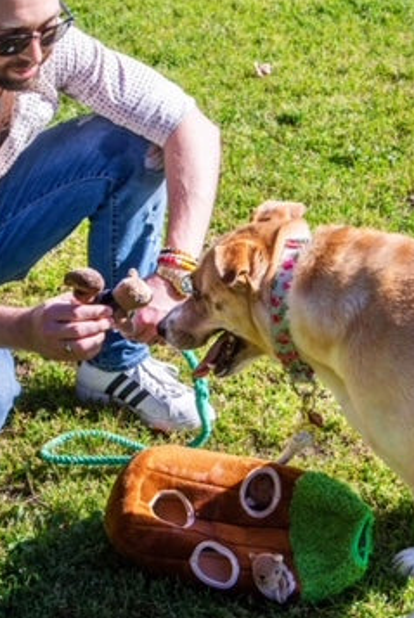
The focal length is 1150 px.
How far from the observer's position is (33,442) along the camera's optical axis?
14.9 ft

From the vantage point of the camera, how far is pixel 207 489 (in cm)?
388

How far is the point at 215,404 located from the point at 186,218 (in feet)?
3.11

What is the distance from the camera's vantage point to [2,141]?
4.12m

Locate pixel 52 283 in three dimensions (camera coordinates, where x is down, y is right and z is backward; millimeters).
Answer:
(-127, -747, -5571)

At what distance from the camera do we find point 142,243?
181 inches

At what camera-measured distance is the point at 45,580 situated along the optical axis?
3860 millimetres

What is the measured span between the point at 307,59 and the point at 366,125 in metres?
1.18

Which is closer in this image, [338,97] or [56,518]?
[56,518]

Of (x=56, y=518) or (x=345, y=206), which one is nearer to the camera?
(x=56, y=518)

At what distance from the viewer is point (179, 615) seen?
12.1 ft

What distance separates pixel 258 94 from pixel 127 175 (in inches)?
119

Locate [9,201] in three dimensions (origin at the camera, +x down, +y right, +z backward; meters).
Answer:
(-0.41, -0.75, -4.38)

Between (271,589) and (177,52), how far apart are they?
499cm

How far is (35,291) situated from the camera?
18.1ft

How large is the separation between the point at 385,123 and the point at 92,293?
3700 mm

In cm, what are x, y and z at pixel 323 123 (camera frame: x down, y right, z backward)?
(-110, 69, -680)

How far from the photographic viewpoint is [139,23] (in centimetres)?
845

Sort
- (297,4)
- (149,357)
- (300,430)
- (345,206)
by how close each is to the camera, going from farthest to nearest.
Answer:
1. (297,4)
2. (345,206)
3. (149,357)
4. (300,430)

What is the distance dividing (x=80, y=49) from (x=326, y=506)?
1.87 metres

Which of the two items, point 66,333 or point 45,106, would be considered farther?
point 45,106

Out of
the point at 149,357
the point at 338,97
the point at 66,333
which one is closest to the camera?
the point at 66,333

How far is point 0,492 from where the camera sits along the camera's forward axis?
4.32m
